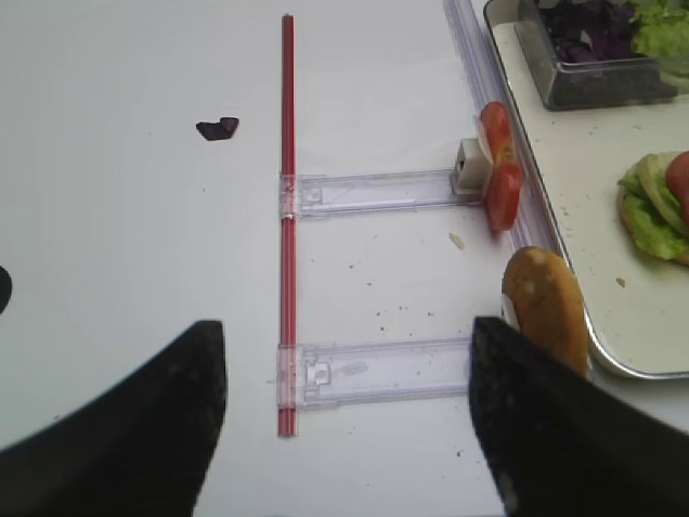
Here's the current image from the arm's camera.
the dark purple scrap at pixel (219, 128) distance from lens: 44.7 centimeters
the tray stand tomato slices at pixel (501, 165) range from camera: 35.0 centimeters
nearer to lens (pixel (134, 298) / pixel (533, 275)): pixel (533, 275)
